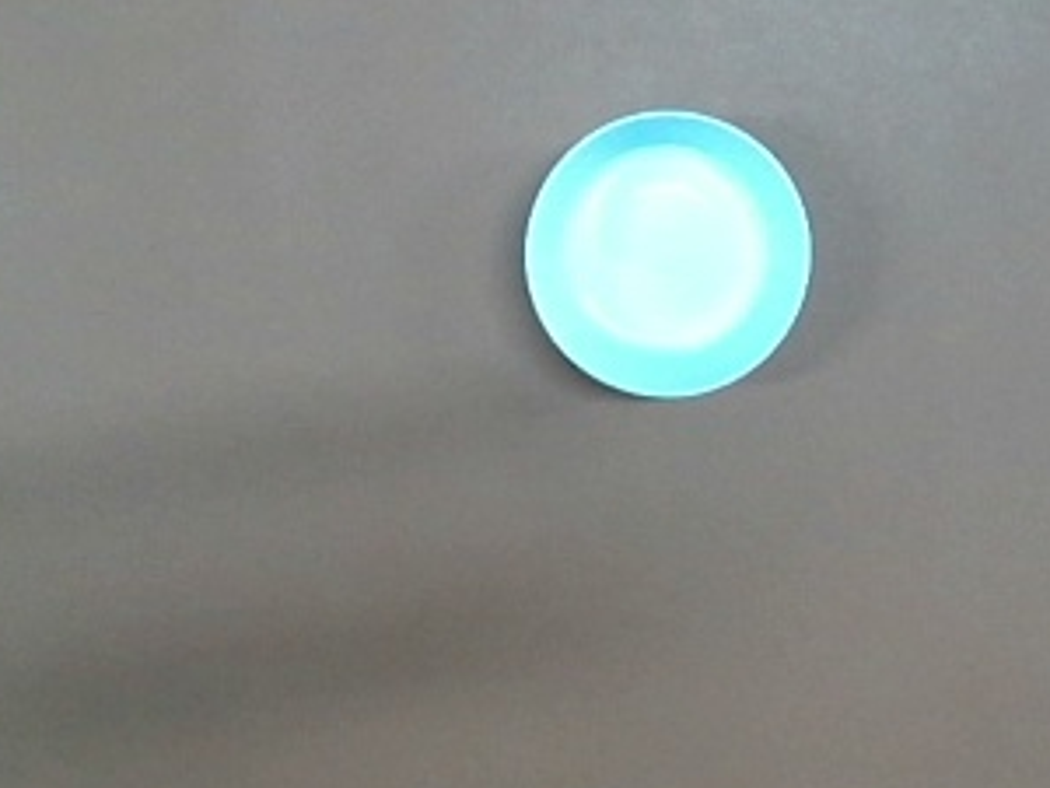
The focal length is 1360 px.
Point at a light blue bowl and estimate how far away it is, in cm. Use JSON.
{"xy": [670, 246], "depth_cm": 60.6}
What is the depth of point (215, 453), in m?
0.628
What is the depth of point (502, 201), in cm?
60.8
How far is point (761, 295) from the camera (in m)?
0.604
